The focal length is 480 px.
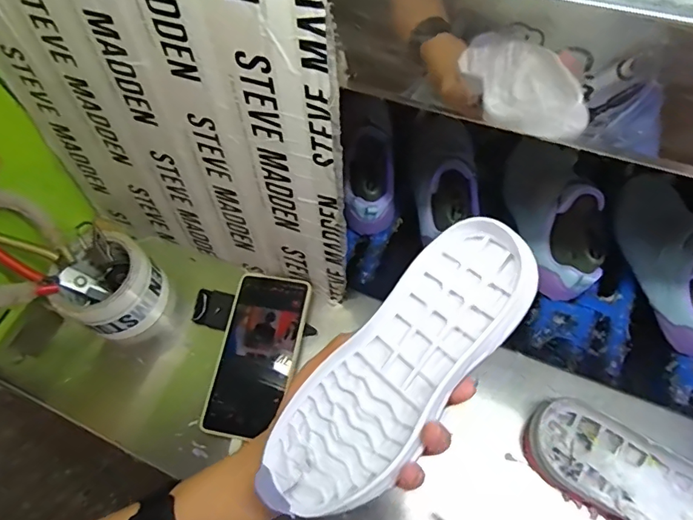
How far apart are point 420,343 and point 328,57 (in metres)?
0.180

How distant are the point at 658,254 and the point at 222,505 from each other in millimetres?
475

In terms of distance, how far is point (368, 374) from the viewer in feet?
1.015

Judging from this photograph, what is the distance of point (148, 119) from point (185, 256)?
0.207 meters

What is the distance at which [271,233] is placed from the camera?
47.0 centimetres

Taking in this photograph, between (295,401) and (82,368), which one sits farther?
(82,368)

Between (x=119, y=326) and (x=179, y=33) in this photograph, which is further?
(x=119, y=326)

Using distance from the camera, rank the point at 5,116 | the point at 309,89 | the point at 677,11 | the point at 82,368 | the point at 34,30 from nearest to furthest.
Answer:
the point at 677,11
the point at 309,89
the point at 34,30
the point at 5,116
the point at 82,368

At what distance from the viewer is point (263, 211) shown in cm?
44.3

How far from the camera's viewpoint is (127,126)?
432 mm

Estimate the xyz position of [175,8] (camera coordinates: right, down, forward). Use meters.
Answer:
(-0.107, -0.157, 0.302)

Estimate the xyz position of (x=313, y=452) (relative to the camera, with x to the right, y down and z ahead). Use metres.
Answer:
(-0.021, 0.124, 0.312)

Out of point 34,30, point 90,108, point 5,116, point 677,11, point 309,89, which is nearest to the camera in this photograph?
point 677,11

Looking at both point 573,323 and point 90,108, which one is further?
point 573,323

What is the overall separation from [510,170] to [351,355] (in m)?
0.374

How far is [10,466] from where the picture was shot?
122.6cm

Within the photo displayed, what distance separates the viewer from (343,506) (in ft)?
0.943

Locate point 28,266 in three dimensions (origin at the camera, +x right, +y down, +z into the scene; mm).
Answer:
(-328, 7, 498)

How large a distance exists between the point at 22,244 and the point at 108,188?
0.106 m

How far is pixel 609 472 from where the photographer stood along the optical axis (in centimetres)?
41.4

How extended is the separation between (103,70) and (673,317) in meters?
0.574

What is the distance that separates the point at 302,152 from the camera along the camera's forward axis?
1.163 ft

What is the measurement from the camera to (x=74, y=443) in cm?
121.8
